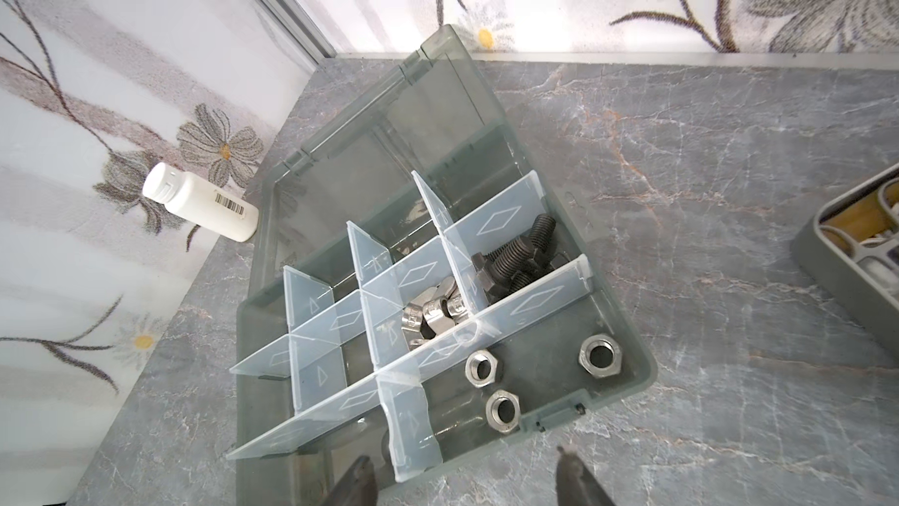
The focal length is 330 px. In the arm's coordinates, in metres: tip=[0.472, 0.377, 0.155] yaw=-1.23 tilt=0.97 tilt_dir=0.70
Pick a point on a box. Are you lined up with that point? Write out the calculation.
Box: pixel (557, 417)
Going straight down, the gripper lands at: (560, 456)
Offset right in the picture ~ 0.010 m
Offset up in the picture ~ 0.018 m
Picture right, in the arm's axes = (cos(yaw), sin(yaw)) = (cos(-1.23), sin(-1.23)) = (0.334, -0.942)
Picture up, in the arm's axes = (-sin(yaw), cos(yaw)) = (0.942, 0.334)
Move = offset right * picture right + offset up * picture up = 0.010 * (0.334, -0.942) + 0.018 * (0.942, 0.334) = (0.020, -0.003) m
New position = tip + move = (0.472, 0.377) + (0.020, -0.003) = (0.492, 0.374) m
Distance to move = sqrt(0.020**2 + (-0.003)**2) = 0.02022 m
Lined up (within 0.02 m)? 0.02022 >= 0.02, so no
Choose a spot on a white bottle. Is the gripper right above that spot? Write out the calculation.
White bottle: pixel (204, 205)
Going straight down, the gripper lands at: (560, 456)
Offset right in the picture ~ -0.363 m
Offset up in the picture ~ 0.244 m
Picture right, in the arm's axes = (cos(yaw), sin(yaw)) = (cos(-1.23), sin(-1.23)) = (0.334, -0.942)
Picture up, in the arm's axes = (-sin(yaw), cos(yaw)) = (0.942, 0.334)
Move = offset right * picture right + offset up * picture up = -0.363 * (0.334, -0.942) + 0.244 * (0.942, 0.334) = (0.109, 0.423) m
New position = tip + move = (0.472, 0.377) + (0.109, 0.423) = (0.581, 0.800) m
Distance to move = sqrt(0.109**2 + 0.423**2) = 0.437 m
Lined up (within 0.02 m)? 0.437 >= 0.02, so no
